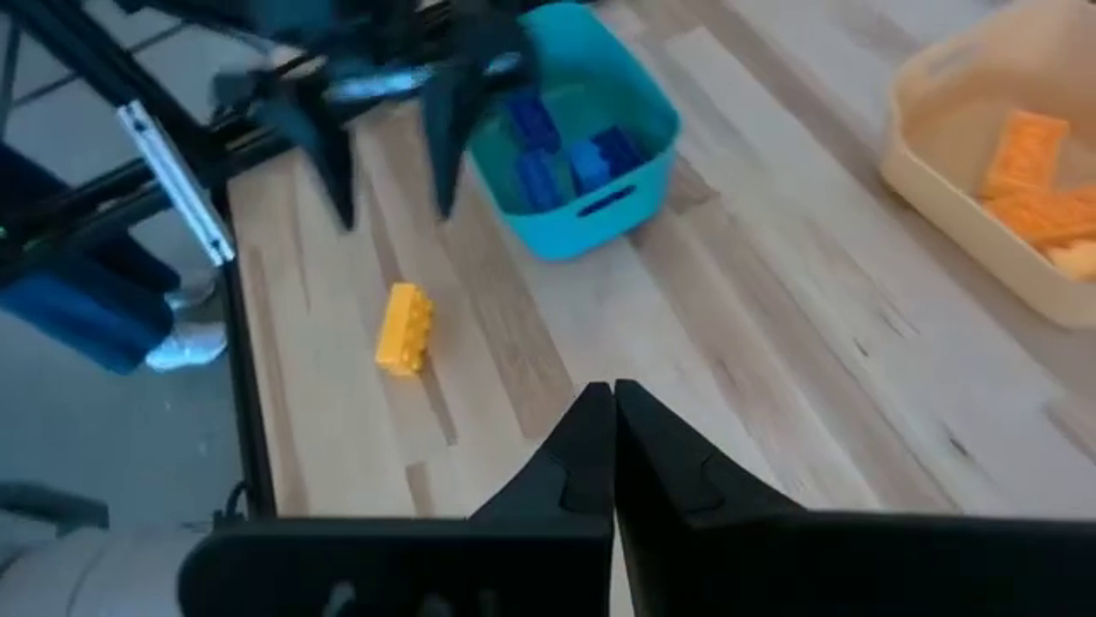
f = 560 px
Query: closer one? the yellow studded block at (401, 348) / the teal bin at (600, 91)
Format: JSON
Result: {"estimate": "yellow studded block"}
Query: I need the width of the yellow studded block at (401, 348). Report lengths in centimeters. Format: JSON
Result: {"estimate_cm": 3.3}
